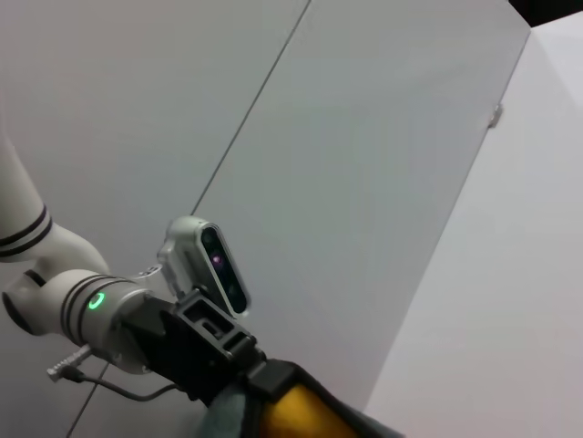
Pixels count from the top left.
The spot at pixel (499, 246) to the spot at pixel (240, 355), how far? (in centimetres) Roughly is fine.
Approximately 61 cm
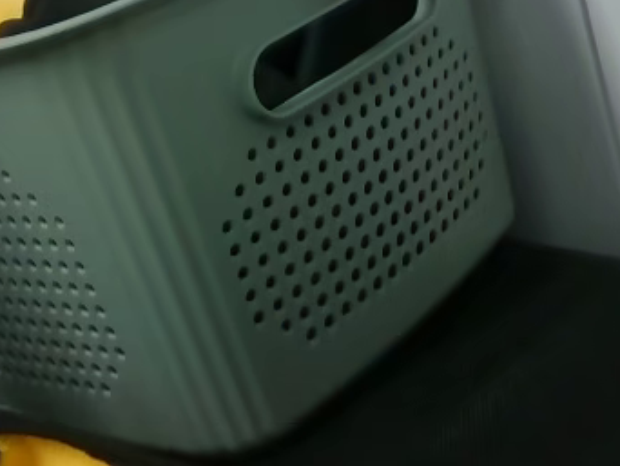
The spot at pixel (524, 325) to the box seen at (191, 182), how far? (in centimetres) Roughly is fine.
Approximately 18 cm
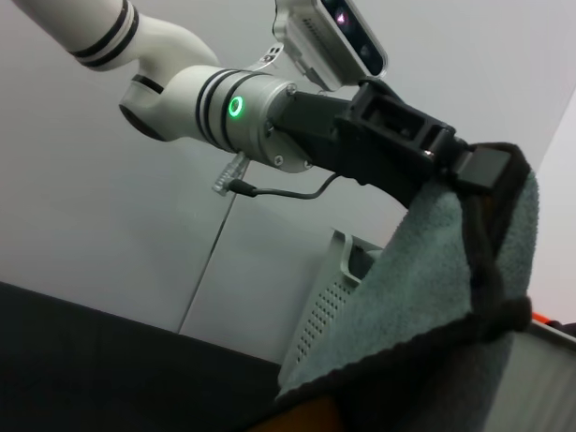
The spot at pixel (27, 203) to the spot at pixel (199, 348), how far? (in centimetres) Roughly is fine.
Approximately 25 cm
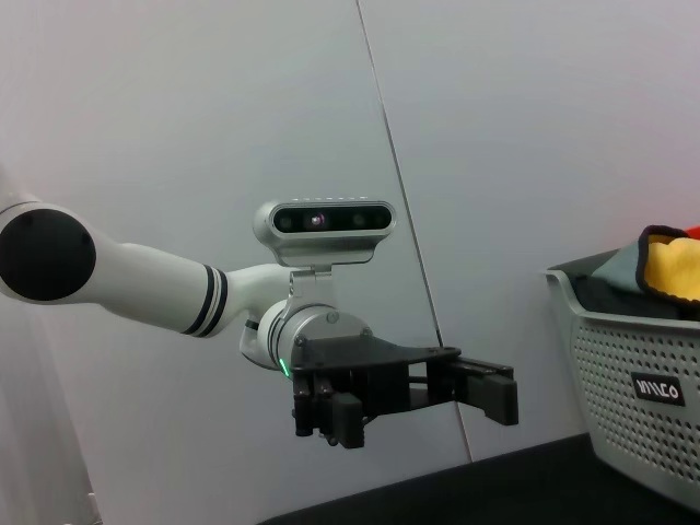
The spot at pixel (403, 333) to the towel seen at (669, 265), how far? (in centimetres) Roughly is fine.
Approximately 27 cm
